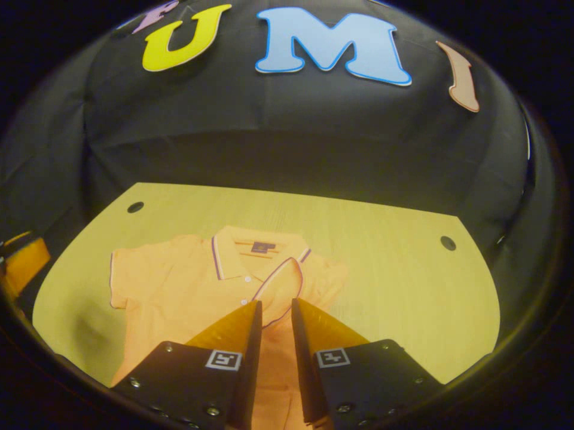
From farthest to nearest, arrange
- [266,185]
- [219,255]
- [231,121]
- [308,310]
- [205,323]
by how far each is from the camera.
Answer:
[266,185]
[231,121]
[219,255]
[205,323]
[308,310]

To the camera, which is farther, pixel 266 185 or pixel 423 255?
pixel 266 185

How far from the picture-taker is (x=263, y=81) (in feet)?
1.129

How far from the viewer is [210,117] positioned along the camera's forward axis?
414mm

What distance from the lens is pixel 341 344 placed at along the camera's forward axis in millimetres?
76

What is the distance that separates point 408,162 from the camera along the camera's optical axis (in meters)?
0.401

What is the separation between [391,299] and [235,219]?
34.9cm

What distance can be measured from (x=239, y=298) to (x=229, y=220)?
0.689 ft

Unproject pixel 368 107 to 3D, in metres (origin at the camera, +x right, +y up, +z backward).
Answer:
(0.190, 0.277, -0.342)

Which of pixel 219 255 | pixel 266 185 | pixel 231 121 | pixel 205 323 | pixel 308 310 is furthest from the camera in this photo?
pixel 266 185

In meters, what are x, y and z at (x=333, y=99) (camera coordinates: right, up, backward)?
(0.110, 0.295, -0.348)

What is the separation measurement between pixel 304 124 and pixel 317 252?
1.053 feet

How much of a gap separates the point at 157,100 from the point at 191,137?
0.690ft

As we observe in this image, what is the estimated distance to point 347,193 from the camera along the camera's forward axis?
1.604ft

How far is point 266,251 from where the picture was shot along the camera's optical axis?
317mm

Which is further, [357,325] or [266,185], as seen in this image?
[266,185]

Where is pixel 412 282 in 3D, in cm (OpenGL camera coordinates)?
(22.7, -13.3, -26.9)

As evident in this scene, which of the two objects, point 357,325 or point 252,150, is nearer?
point 357,325

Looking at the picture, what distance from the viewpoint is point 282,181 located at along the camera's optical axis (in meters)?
0.499

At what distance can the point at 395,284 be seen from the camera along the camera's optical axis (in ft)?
0.880

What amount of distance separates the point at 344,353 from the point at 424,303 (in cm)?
28.4

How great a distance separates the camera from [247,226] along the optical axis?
0.383m

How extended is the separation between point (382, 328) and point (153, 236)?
45.7cm
